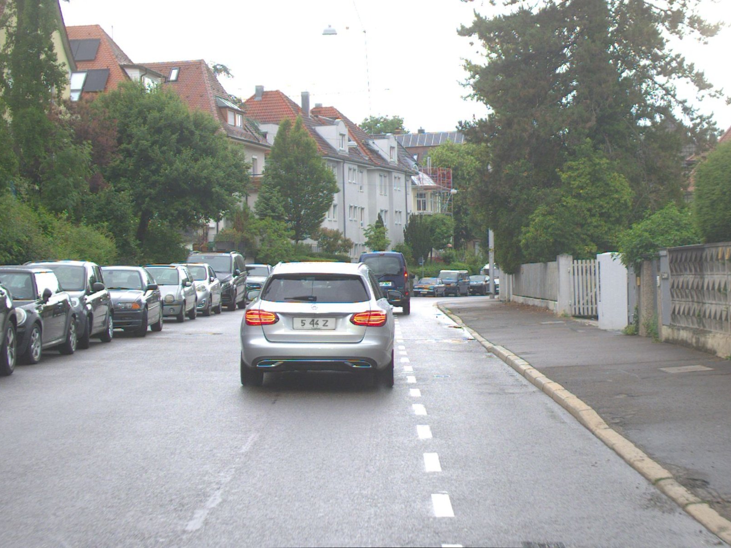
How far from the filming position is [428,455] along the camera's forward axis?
12.2m

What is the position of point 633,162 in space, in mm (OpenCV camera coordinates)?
(7520, -3112, 43807)

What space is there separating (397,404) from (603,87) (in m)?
30.5

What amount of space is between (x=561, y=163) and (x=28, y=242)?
17.5m

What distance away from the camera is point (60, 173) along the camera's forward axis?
53.2 meters

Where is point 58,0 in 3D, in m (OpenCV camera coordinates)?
(-9.94, -8.81, 50.85)

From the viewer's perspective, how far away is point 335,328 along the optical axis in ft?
55.3

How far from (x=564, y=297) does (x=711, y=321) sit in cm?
1940

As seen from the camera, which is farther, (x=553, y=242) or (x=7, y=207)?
(x=553, y=242)

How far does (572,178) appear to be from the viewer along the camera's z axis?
48.9 meters

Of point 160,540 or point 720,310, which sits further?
point 720,310

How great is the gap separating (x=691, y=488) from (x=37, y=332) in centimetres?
1398

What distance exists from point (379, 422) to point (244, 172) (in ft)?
171

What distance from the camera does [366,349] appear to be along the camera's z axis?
16.8 meters

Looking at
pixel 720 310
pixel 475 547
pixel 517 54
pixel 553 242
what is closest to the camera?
pixel 475 547

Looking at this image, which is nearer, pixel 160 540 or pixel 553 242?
pixel 160 540

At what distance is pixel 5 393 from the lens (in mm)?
17231

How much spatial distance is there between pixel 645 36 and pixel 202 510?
3565cm

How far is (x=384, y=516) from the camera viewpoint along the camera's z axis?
30.7 ft

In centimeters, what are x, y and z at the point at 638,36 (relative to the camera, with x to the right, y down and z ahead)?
(753, -653, 4314)

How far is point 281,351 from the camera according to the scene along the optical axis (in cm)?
1678

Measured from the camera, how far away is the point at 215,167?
63547 mm

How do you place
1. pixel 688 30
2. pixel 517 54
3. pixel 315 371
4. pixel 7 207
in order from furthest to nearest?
pixel 517 54, pixel 688 30, pixel 7 207, pixel 315 371
